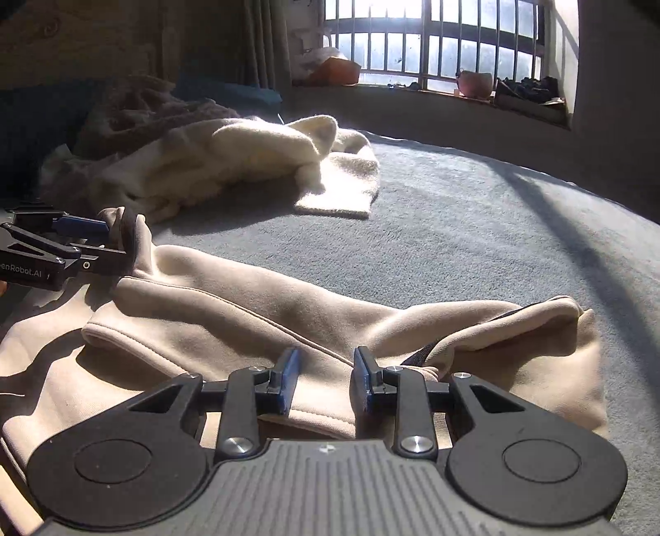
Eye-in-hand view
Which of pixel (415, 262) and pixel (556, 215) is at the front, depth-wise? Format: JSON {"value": "pixel (415, 262)"}
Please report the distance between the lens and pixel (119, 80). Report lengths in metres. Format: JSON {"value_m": 0.486}
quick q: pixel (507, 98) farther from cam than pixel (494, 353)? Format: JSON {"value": true}
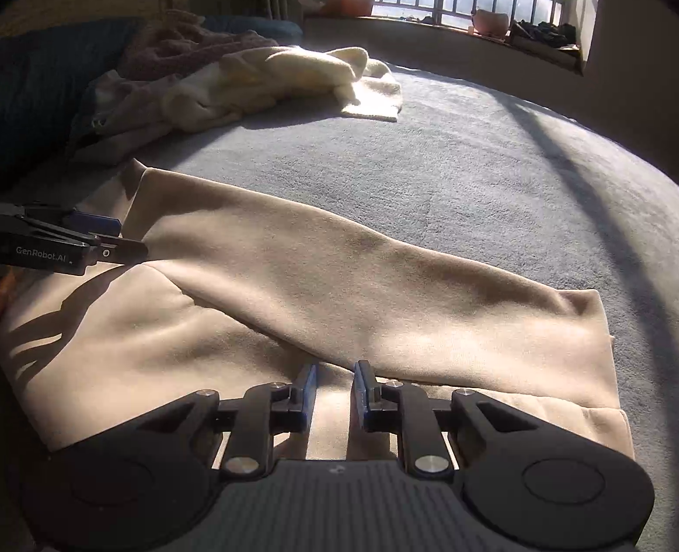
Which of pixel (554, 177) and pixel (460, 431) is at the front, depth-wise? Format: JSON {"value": "pixel (460, 431)"}
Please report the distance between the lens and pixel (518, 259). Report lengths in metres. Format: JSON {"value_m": 0.241}
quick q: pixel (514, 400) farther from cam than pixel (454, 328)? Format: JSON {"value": false}
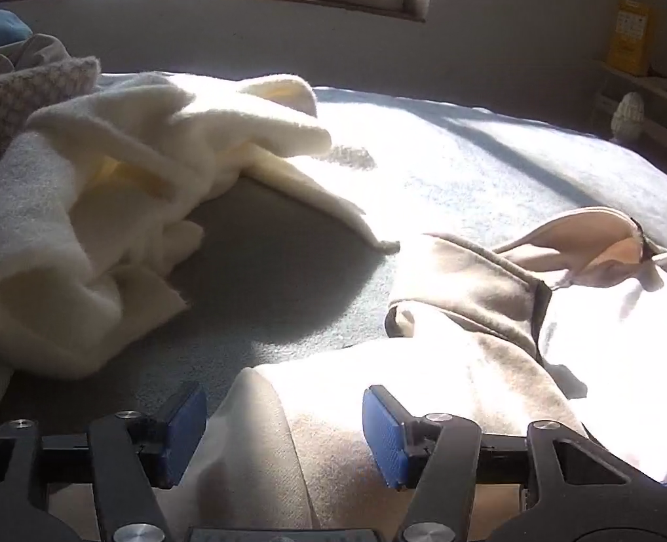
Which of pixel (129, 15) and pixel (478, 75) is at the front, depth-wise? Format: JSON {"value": "pixel (129, 15)"}
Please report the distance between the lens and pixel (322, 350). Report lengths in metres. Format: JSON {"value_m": 0.270}
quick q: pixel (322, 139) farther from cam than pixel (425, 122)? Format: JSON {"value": false}
